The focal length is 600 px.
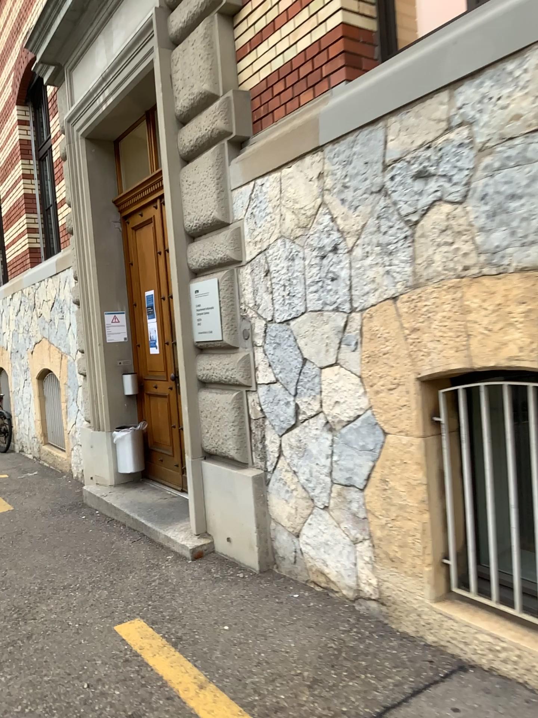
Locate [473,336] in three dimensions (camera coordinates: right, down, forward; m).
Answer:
(0.81, -0.06, 2.34)

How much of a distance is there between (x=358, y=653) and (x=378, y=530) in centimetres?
55

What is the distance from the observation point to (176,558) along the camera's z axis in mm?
4117

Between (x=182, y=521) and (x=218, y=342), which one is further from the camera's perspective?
(x=182, y=521)

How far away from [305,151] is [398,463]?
5.40ft

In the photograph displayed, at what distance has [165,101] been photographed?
13.4 feet

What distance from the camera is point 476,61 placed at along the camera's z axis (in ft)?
7.27

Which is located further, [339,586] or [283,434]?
[283,434]

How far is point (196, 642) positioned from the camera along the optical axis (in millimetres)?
2889

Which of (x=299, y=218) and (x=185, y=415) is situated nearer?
(x=299, y=218)

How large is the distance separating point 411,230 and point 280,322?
108 cm

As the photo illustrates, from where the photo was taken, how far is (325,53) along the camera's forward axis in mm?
3145

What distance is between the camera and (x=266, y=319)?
354 centimetres

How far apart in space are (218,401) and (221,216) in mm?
1212

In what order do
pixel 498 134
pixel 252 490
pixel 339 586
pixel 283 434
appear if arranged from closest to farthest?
pixel 498 134 < pixel 339 586 < pixel 283 434 < pixel 252 490

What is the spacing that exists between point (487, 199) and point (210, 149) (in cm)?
215

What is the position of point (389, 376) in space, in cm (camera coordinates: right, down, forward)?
(56, 11, 273)

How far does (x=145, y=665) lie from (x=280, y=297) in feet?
6.46

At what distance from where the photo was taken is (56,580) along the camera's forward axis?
155 inches

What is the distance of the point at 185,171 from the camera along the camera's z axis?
3.99 m

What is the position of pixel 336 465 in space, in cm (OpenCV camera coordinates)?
(36, 59, 310)

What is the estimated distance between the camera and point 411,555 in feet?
8.85

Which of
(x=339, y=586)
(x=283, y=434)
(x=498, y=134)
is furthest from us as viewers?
(x=283, y=434)
